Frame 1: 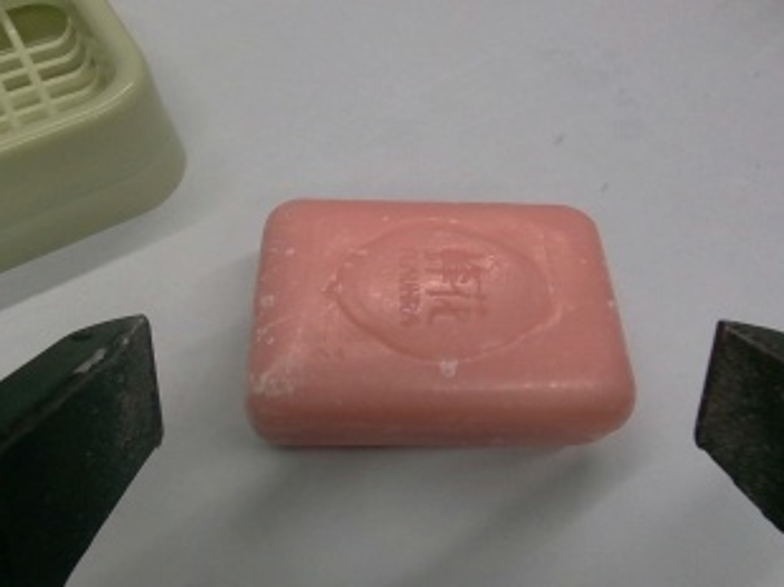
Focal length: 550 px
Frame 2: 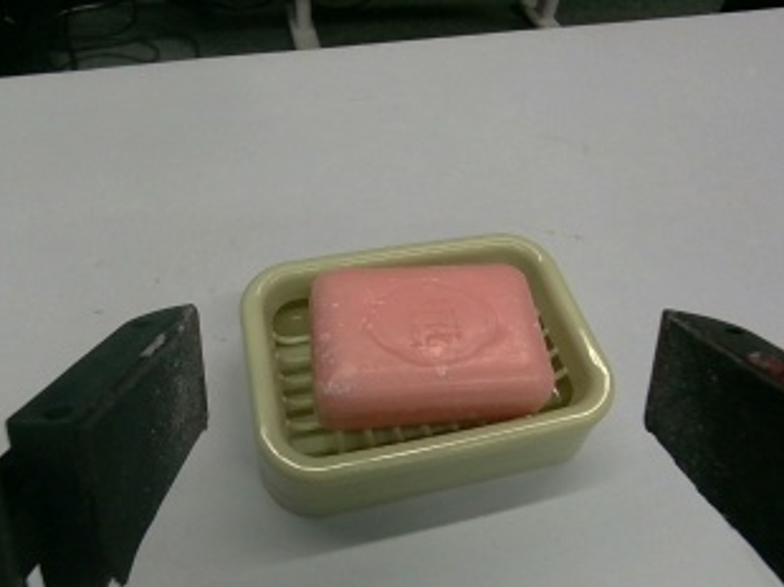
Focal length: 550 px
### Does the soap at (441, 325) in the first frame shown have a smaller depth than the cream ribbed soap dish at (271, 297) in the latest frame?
Yes.

